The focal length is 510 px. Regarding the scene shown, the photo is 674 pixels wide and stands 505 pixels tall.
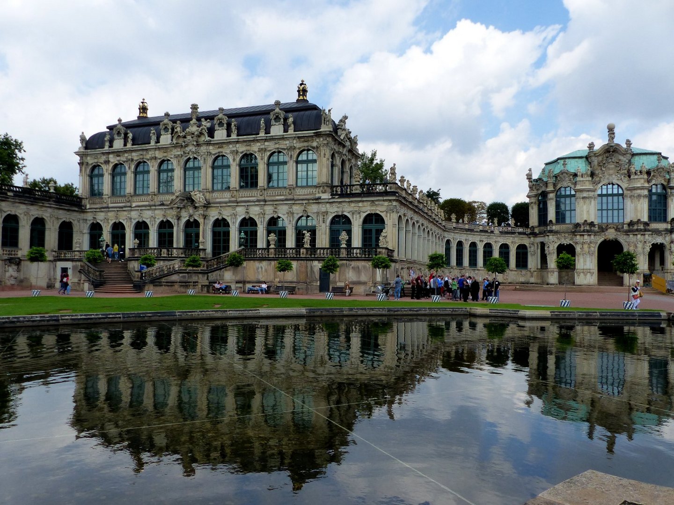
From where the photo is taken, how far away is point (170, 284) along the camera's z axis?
3853 cm

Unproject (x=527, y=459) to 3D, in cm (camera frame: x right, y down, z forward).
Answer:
(220, 239, 592)

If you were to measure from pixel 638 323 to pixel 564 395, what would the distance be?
17.5m

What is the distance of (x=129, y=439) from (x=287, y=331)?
1140cm

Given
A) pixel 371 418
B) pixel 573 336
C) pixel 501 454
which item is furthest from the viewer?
pixel 573 336

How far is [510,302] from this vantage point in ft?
114

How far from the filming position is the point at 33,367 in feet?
35.6

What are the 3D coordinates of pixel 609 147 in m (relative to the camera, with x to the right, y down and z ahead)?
(34.44, -13.24, 64.81)

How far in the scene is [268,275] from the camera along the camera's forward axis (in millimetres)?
39844

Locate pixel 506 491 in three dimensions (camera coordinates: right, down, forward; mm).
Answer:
(1689, 2385, 5113)

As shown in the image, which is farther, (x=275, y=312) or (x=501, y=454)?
(x=275, y=312)

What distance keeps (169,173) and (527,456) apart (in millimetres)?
48859

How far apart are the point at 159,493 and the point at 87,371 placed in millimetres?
6373

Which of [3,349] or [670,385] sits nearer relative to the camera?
[670,385]

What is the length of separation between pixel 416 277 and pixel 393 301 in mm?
6545

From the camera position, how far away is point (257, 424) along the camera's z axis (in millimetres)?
7059

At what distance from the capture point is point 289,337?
1614 centimetres

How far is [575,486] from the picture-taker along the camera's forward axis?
4727 millimetres

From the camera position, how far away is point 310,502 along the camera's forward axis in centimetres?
487

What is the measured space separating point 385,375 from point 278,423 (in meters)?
3.80

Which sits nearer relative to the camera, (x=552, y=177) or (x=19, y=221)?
(x=19, y=221)

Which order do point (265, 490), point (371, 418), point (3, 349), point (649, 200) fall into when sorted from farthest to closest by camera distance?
point (649, 200) → point (3, 349) → point (371, 418) → point (265, 490)

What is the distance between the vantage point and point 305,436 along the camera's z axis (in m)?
6.63
